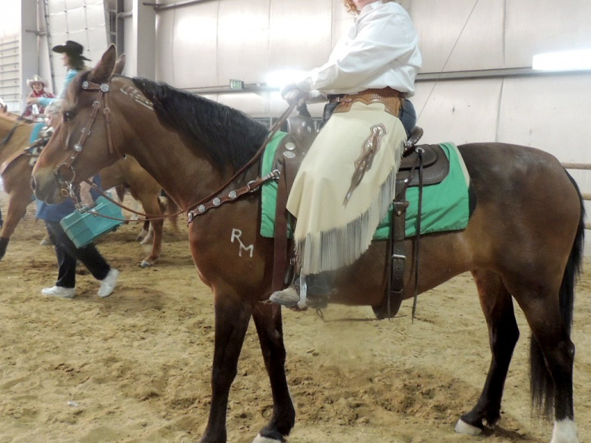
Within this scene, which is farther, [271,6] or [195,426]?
[271,6]

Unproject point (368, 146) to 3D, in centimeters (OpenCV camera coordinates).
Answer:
(29, -29, 211)

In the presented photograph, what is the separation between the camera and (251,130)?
2.43 metres

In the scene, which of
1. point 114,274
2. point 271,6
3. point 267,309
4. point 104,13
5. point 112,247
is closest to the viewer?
point 267,309

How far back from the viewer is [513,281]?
7.62ft

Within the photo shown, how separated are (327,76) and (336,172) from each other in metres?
0.38

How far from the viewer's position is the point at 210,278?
91.3 inches

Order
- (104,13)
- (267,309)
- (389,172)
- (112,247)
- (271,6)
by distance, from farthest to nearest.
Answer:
(104,13) > (271,6) > (112,247) > (267,309) > (389,172)

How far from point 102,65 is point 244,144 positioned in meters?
0.68

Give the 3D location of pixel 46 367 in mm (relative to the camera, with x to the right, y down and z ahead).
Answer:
(-1531, 902, 3404)

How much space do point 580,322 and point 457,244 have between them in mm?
2742

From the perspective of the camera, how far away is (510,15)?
7467 mm

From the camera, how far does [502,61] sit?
300 inches

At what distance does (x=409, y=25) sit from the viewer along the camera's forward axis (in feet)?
7.13

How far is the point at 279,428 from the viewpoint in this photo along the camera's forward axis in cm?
256

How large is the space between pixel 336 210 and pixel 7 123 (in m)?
5.83

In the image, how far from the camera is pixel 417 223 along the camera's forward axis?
2239 mm

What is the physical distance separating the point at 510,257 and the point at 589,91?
573cm

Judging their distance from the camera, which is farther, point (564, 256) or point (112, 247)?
point (112, 247)

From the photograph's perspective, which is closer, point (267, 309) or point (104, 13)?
point (267, 309)

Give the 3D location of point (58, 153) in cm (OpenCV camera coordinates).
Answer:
(-107, -31, 249)

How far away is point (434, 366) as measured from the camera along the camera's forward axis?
3483 millimetres

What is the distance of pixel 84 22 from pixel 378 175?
13836mm
